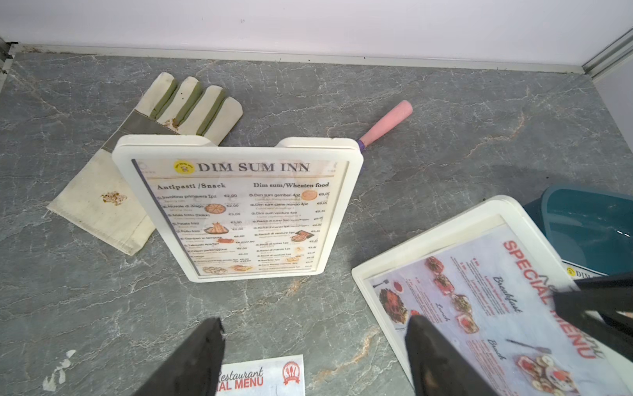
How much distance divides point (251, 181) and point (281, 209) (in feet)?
0.145

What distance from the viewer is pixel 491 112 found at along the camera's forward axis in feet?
1.708

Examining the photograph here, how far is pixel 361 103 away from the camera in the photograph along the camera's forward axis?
1.551 feet

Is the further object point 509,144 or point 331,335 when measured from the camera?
point 509,144

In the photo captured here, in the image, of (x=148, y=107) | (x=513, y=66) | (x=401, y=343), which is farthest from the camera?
(x=513, y=66)

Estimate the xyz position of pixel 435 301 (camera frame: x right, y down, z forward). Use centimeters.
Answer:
(12.1, 9.8, 27.6)

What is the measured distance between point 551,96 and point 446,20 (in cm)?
29.9

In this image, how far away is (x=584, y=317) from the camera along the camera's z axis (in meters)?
0.170

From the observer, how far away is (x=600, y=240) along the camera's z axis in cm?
46.2

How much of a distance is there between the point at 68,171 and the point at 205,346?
0.417 metres

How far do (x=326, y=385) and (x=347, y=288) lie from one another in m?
0.107

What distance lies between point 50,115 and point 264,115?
31.5cm

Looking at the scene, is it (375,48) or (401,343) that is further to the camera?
(375,48)

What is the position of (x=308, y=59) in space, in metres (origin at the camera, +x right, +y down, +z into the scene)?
(-0.015, -0.246, 0.487)

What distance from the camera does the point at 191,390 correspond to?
0.246 ft

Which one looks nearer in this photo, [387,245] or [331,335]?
[331,335]

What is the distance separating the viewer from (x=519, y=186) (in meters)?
0.473

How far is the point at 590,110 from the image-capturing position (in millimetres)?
573

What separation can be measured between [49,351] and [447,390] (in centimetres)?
41.3

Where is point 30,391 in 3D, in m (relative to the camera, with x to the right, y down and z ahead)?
(-0.303, 0.191, 0.279)

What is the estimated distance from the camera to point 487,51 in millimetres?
550

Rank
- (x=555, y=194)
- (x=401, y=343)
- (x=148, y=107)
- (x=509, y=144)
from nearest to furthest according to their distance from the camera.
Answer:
(x=401, y=343) < (x=148, y=107) < (x=555, y=194) < (x=509, y=144)

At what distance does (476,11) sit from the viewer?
1.525 feet
